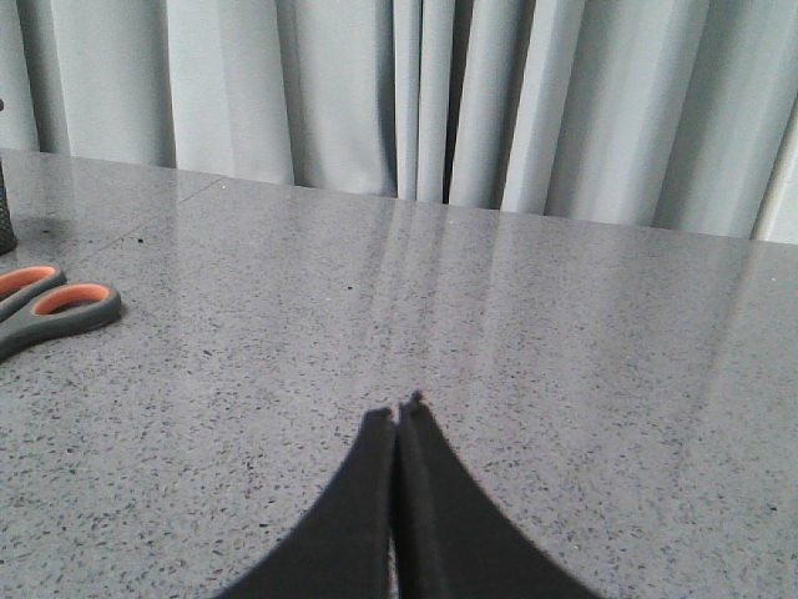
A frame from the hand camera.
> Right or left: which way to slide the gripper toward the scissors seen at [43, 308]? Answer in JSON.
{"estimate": "left"}
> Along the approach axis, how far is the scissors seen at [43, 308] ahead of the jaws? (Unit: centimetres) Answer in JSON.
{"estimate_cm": 21.4}
